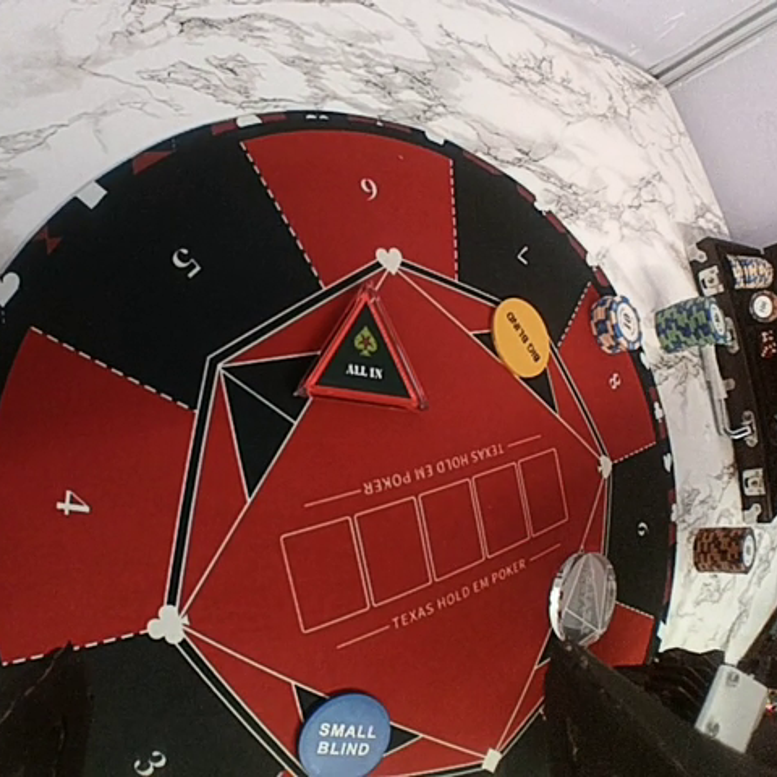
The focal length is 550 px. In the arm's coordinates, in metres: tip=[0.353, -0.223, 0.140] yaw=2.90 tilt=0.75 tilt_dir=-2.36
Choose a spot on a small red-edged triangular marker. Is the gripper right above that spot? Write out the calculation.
Small red-edged triangular marker: at (361, 365)
Spot straight below the gripper: (176, 587)
Error right in the image ≈ 0.086 m
Error up in the image ≈ 0.099 m
Image right, in the arm's axes = (cos(yaw), sin(yaw)) = (cos(2.90), sin(2.90)) = (-0.971, 0.239)
Image up, in the arm's axes = (-sin(yaw), cos(yaw)) = (-0.239, -0.971)
Move = error right × image right + error up × image up = 0.086 × (-0.971, 0.239) + 0.099 × (-0.239, -0.971) = (-0.107, -0.076) m
New position = tip + move = (0.353, -0.223) + (-0.107, -0.076) = (0.246, -0.299) m
Length of the move = √((-0.107)² + (-0.076)²) = 0.131 m
Lined up (within 0.02 m)? 0.131 ≥ 0.02, so no
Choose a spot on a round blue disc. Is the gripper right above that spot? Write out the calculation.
Round blue disc: at (343, 740)
Spot straight below the gripper: (176, 587)
Error right in the image ≈ 0.075 m
Error up in the image ≈ -0.079 m
Image right, in the arm's axes = (cos(yaw), sin(yaw)) = (cos(2.90), sin(2.90)) = (-0.971, 0.239)
Image up, in the arm's axes = (-sin(yaw), cos(yaw)) = (-0.239, -0.971)
Move = error right × image right + error up × image up = 0.075 × (-0.971, 0.239) + (-0.079) × (-0.239, -0.971) = (-0.054, 0.095) m
New position = tip + move = (0.353, -0.223) + (-0.054, 0.095) = (0.299, -0.128) m
Length of the move = √((-0.054)² + 0.095²) = 0.109 m
Lined up (within 0.02 m)? 0.109 ≥ 0.02, so no
